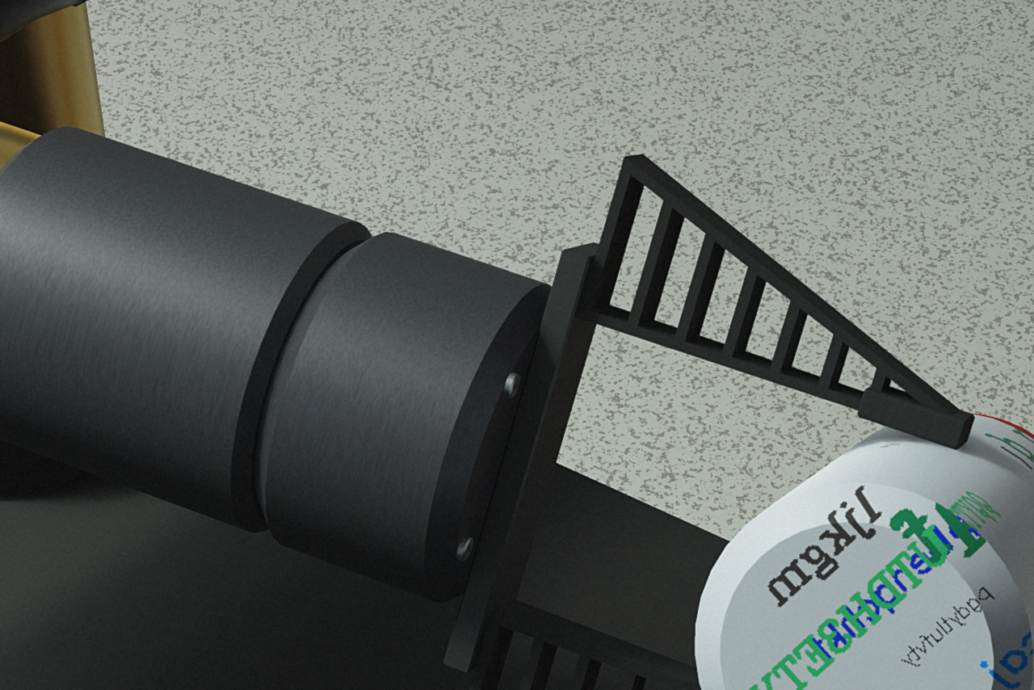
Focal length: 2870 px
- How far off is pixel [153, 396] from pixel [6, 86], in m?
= 0.17
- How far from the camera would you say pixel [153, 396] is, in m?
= 0.57
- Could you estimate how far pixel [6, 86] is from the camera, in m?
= 0.71
